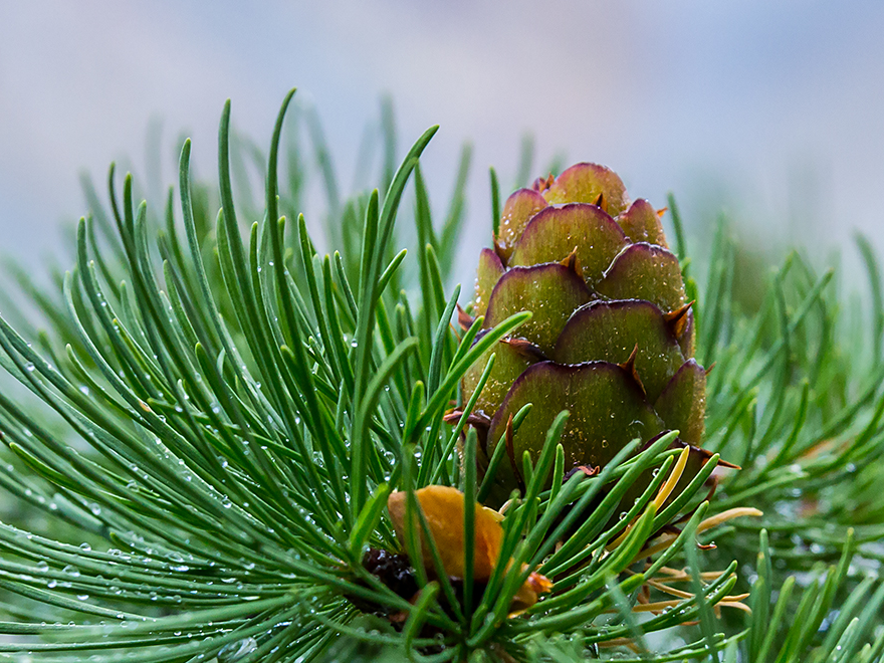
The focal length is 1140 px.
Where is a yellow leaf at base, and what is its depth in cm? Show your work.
Position in the image: (454, 536)
Edges: (394, 491), (543, 593)
Apparent span = √((543 - 394)² + (593 - 491)²) = 181 px
Physical span ≈ 1.4 cm
Depth = focal length × physical span / apparent span = 1140 × 1.4 / 181 = 8.8 cm
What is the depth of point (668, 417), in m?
0.10
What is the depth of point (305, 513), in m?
0.09
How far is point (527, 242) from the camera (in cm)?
9.8
